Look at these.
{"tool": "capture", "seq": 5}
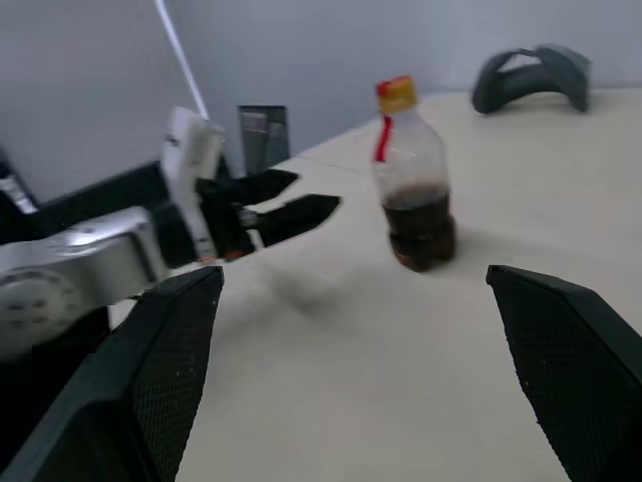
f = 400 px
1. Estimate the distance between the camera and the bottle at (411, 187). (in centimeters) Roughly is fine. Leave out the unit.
31
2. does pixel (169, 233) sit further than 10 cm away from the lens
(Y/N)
Y
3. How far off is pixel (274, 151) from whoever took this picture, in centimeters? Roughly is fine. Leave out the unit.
92
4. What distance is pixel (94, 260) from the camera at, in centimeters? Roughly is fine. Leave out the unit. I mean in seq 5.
26
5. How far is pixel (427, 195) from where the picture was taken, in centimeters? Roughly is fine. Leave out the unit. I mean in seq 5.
31
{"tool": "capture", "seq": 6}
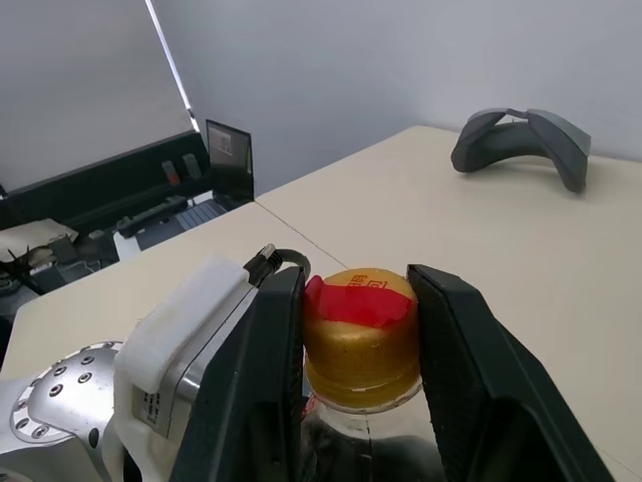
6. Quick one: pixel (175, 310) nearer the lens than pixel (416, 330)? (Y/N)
N
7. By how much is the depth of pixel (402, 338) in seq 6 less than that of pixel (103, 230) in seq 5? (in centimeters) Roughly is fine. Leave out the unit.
19
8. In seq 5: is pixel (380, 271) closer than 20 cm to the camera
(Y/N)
N
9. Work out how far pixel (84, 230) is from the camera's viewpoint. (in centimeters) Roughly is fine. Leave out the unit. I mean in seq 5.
28
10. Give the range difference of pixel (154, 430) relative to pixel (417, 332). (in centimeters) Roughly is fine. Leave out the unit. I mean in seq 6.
3
